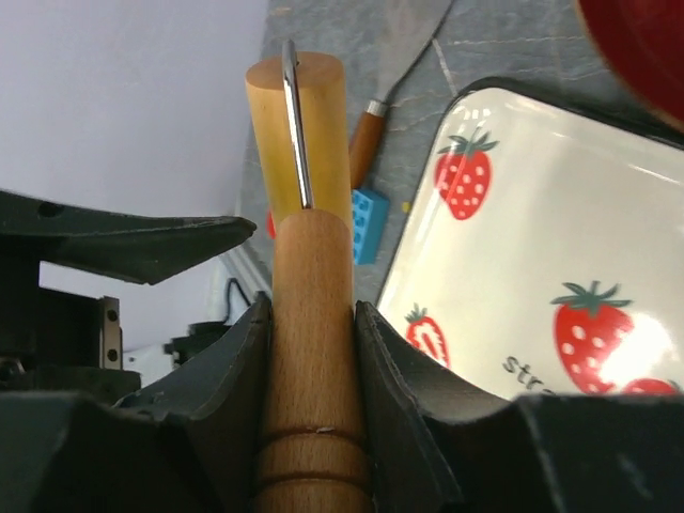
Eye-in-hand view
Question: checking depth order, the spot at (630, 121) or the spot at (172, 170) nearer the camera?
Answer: spot at (630, 121)

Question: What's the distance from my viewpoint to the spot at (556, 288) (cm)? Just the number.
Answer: 28.4

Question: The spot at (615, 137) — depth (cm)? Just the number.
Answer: 24.7

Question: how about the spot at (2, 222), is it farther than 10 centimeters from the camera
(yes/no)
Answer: Yes.

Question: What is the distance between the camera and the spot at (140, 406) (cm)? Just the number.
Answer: 6.8

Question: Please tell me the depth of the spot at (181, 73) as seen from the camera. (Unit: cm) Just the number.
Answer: 65.5

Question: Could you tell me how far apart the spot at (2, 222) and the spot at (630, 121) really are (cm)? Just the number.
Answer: 28.7

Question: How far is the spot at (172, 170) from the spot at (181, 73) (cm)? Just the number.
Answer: 14.9

